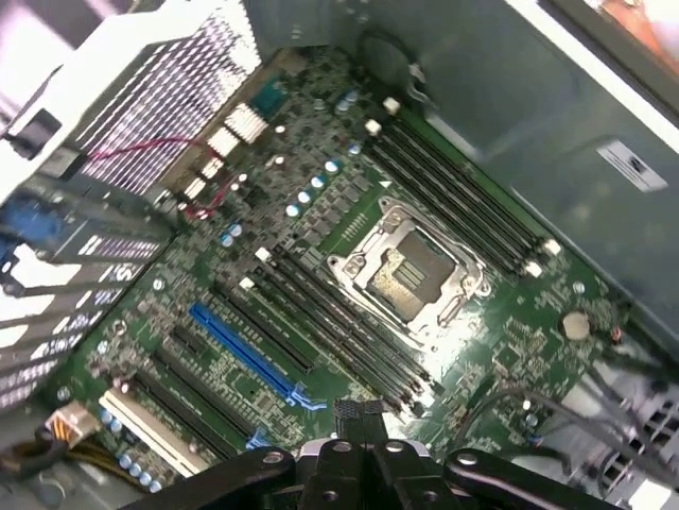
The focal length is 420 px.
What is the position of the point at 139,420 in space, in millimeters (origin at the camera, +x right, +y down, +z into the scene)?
(-134, 107, 278)

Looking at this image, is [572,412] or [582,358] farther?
[582,358]

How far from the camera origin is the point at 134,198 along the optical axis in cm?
25.1

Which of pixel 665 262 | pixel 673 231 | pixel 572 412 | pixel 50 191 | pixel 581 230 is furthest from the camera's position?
pixel 581 230

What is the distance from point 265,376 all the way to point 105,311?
0.120 metres

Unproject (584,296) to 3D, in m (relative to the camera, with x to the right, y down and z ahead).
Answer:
(0.179, 0.027, 0.302)

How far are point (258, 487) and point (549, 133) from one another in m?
0.212

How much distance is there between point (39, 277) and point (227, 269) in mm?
120

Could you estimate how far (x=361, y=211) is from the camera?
29.8cm

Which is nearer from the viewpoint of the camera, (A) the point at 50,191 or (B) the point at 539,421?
(A) the point at 50,191

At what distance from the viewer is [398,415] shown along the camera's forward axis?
0.294 meters

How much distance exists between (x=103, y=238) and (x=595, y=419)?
13.84 inches

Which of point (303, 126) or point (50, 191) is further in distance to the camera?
point (303, 126)

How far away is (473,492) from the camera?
0.095 metres

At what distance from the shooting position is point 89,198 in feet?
0.683

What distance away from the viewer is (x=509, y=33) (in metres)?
0.173

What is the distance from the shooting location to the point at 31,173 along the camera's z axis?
14.5 cm

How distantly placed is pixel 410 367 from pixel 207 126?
0.209 m

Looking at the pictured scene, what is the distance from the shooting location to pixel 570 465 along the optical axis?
301 millimetres

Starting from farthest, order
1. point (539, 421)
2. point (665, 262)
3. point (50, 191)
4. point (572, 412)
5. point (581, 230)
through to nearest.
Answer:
point (539, 421), point (581, 230), point (572, 412), point (665, 262), point (50, 191)

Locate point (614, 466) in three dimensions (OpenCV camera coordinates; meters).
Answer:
(0.193, 0.145, 0.289)

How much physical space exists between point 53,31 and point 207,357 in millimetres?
234

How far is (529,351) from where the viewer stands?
0.300 metres
